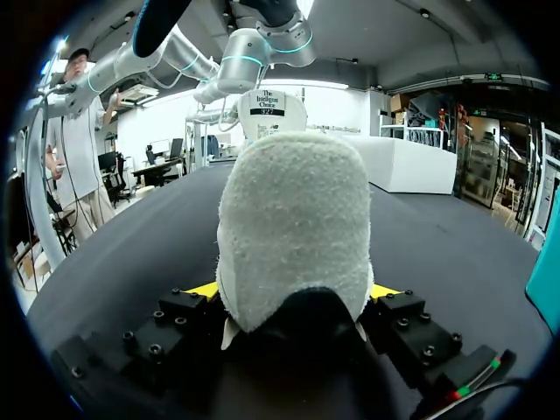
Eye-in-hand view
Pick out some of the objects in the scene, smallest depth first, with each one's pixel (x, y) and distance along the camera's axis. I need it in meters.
1. white box: [391, 164]; 0.402 m
2. black computer monitor: [175, 151]; 1.760 m
3. brown cardboard box: [399, 102]; 3.386 m
4. white metal rack: [383, 128]; 4.139 m

